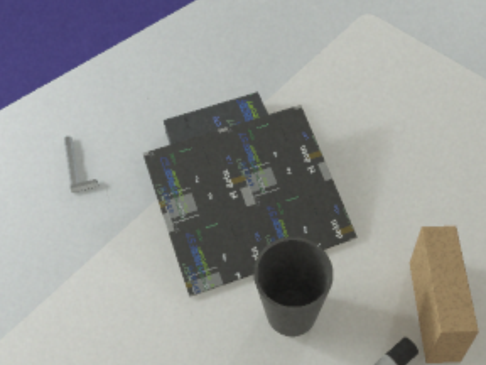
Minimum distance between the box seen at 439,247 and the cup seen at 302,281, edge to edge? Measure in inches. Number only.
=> 3.3
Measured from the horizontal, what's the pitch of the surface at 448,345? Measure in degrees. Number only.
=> 90
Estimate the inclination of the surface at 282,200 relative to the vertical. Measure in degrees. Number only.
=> 77
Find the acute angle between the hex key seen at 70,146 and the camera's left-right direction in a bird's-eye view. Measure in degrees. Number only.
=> 75
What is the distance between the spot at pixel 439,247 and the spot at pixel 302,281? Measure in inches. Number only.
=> 5.0
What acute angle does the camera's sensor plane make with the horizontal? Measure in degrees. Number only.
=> 32
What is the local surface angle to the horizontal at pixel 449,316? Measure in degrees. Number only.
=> 0
